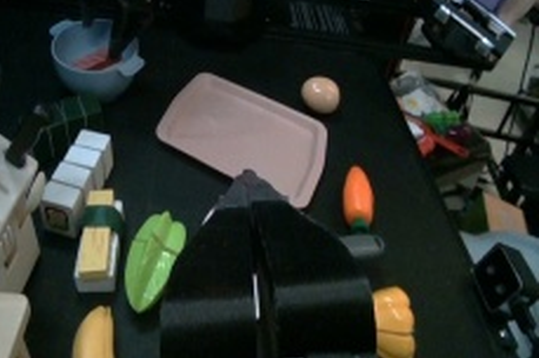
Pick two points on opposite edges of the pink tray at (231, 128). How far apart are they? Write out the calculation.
True size ~ 23.0 cm
Edges: (171, 102), (322, 170)
Size in the image = sqrt((322 - 171)**2 + (170 - 102)**2) = 166 px
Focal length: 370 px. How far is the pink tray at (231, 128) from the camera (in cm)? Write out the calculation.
Depth = focal length * true size / size in the image = 370 * 23.0 / 166 = 51.3 cm
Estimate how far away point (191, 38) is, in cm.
67.2
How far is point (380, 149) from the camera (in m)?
0.55
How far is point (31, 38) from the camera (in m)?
0.63
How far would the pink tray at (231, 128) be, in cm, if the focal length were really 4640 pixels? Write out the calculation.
Depth = focal length * true size / size in the image = 4640 * 23.0 / 166 = 642.9 cm
